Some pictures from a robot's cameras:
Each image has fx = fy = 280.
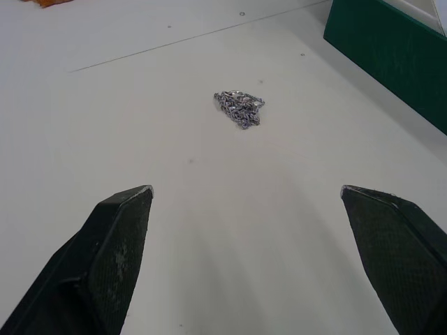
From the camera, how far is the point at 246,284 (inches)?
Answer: about 6.3 inches
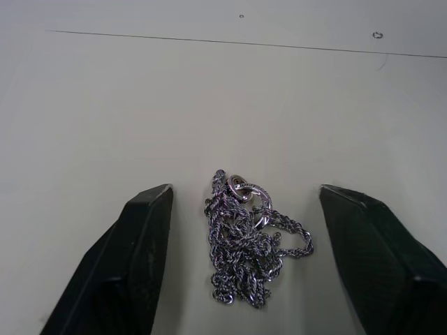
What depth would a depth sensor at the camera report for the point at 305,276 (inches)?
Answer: about 3.5 inches
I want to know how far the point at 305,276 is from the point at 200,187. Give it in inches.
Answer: about 1.9 inches
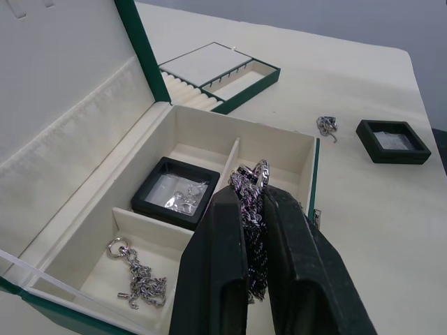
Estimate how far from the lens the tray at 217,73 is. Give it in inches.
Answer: about 17.9 inches
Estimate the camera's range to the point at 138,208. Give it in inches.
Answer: about 10.1 inches
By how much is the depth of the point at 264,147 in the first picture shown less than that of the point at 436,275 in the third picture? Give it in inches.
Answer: 1.4 inches
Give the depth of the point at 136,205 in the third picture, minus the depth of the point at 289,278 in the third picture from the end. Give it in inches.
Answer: 3.8 inches
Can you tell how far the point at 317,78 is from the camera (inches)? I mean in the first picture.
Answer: about 10.1 inches
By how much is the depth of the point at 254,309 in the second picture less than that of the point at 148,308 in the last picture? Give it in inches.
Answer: 5.0 inches
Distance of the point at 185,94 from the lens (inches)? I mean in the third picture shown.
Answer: about 15.9 inches
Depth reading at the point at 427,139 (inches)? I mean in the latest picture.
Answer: about 15.3 inches
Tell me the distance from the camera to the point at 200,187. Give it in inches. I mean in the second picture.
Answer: about 4.2 inches
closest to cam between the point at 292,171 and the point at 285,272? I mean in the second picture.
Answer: the point at 285,272
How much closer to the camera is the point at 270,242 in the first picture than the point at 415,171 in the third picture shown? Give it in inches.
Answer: 6.9 inches
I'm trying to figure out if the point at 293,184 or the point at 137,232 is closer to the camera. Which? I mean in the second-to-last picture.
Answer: the point at 137,232
